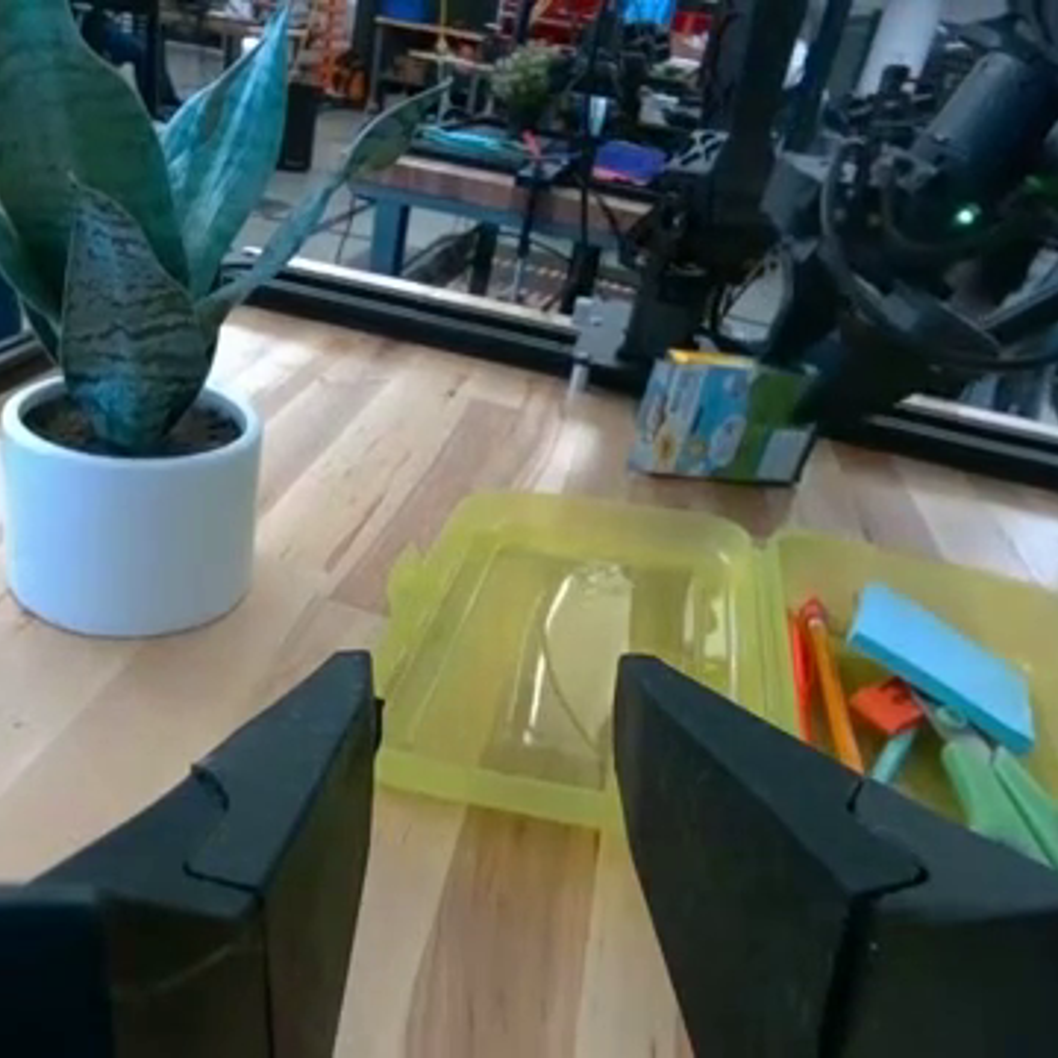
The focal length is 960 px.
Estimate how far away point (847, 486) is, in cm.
61.9
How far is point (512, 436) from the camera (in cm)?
60.9
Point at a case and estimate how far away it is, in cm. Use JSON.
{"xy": [565, 662], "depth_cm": 39.4}
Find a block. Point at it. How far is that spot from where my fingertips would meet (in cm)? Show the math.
Where the fingertips would meet: at (512, 703), depth ≈ 11.0 cm
Block: at (727, 412), depth ≈ 56.3 cm
Ahead = object depth − fingertip depth = 56.3 − 11.0 = 45.3 cm
Right of the fingertips ≈ 16.9 cm
Down from the fingertips ≈ -9.3 cm
Total distance = √(ahead² + right² + down²) = √(45.3² + 16.9² + (-9.3)²) = 49.2 cm
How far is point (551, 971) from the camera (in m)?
0.261
